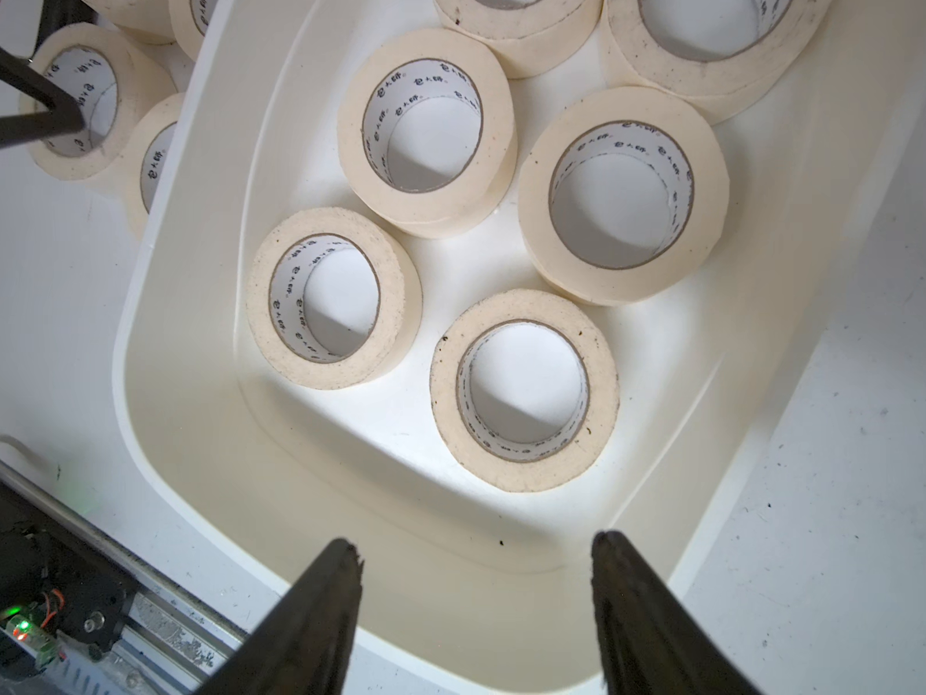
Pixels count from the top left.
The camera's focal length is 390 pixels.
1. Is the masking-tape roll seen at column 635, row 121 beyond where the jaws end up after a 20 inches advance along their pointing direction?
No.
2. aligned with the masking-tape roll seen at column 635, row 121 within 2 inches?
No.
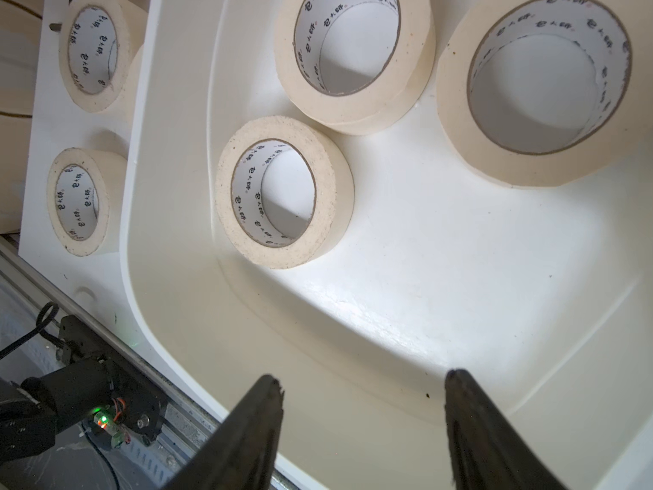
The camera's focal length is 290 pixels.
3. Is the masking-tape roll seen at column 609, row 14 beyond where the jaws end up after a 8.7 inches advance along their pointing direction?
No.
